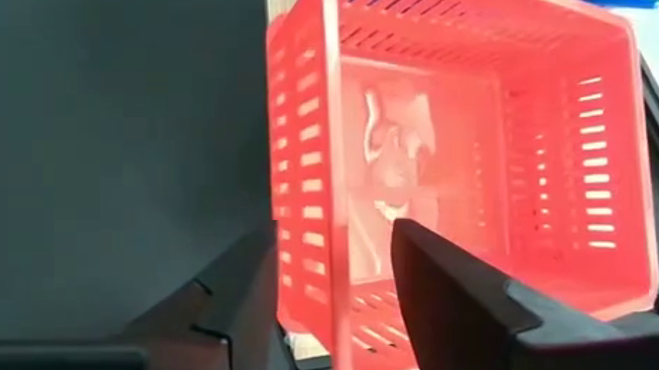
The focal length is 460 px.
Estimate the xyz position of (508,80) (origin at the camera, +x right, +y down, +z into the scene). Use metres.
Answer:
(0.096, -0.056, 0.254)

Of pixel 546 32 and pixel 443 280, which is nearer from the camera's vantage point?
pixel 443 280

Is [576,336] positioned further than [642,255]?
No

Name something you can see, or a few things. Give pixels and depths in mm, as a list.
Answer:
- red basket [478, 169]: 250 mm

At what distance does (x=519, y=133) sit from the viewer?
25.2 centimetres

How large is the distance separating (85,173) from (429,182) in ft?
0.85

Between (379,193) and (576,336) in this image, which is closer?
(576,336)

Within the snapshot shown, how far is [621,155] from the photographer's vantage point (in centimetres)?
21.2

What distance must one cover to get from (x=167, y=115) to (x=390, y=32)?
222 millimetres

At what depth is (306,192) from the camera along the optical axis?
144 millimetres

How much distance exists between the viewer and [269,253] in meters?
0.09

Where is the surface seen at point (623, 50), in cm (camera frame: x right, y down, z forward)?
(13.1, -6.0, 21.1)

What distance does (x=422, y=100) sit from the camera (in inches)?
9.31

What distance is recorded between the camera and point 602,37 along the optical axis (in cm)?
21.4

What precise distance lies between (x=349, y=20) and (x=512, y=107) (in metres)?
0.12

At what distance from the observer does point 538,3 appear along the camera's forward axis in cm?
17.9

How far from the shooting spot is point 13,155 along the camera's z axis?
0.33 metres

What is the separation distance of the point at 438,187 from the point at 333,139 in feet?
0.41
